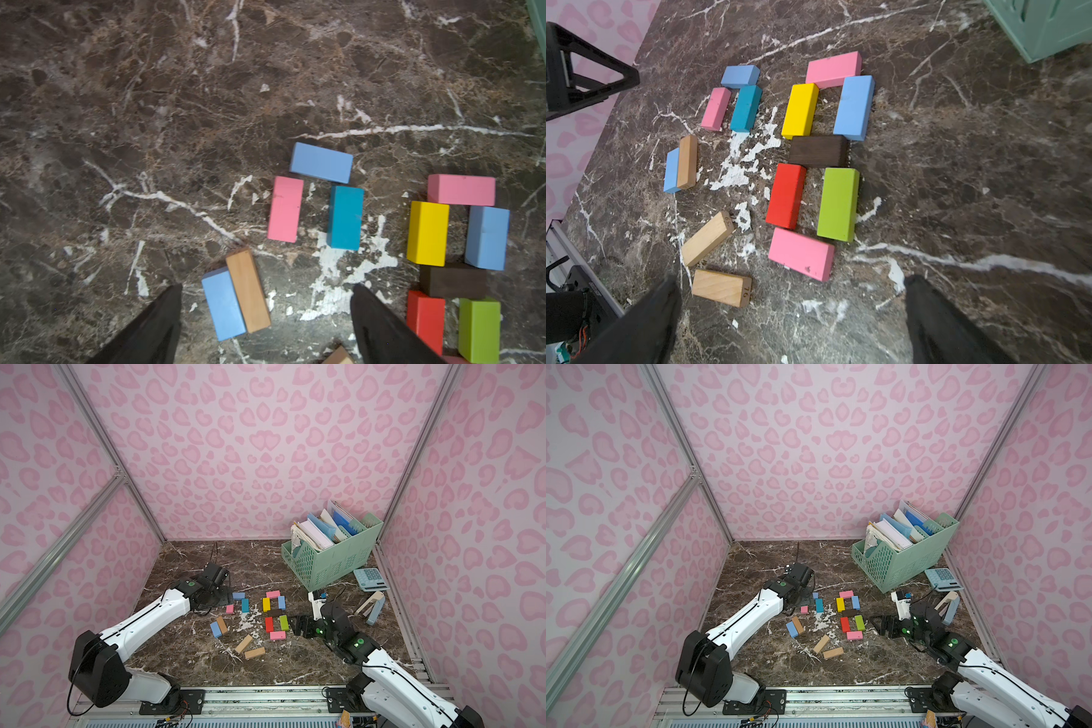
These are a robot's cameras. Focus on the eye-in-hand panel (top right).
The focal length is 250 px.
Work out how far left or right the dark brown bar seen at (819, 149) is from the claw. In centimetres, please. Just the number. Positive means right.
2.8
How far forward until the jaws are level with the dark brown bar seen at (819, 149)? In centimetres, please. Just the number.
16.7
